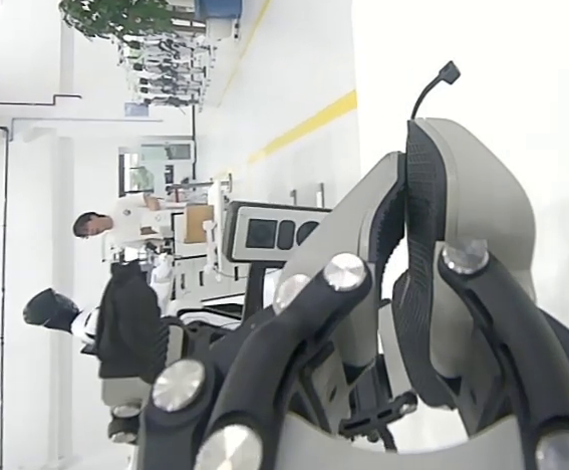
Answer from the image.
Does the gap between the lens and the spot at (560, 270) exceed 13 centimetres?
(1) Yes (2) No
1
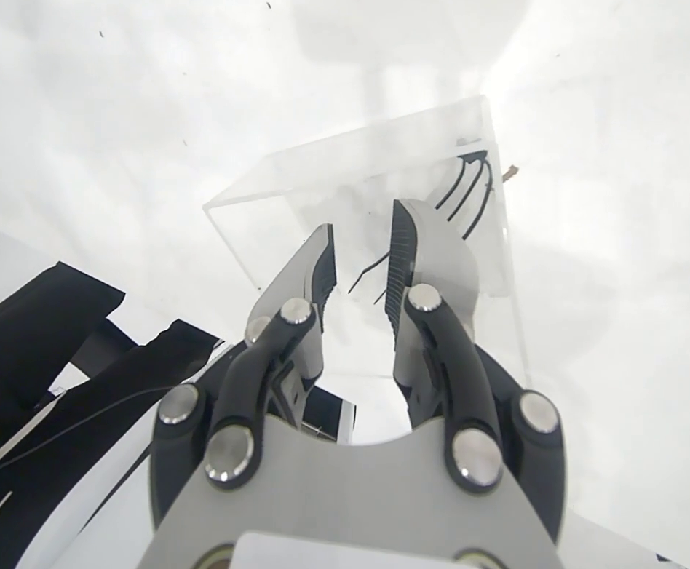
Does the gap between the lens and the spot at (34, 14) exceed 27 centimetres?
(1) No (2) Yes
1
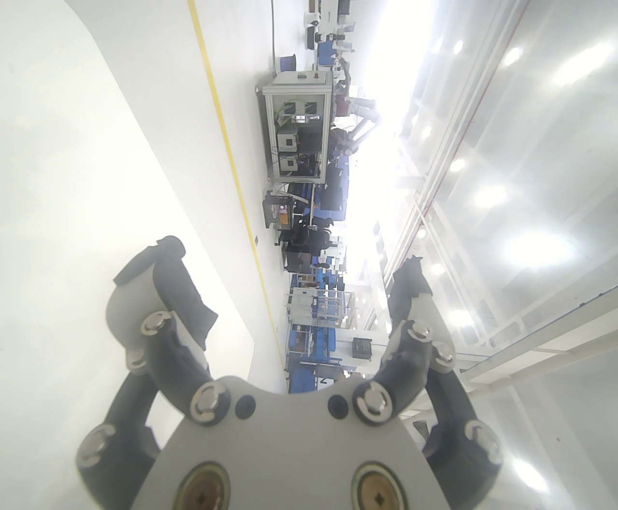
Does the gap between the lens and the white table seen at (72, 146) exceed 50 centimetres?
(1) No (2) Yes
1
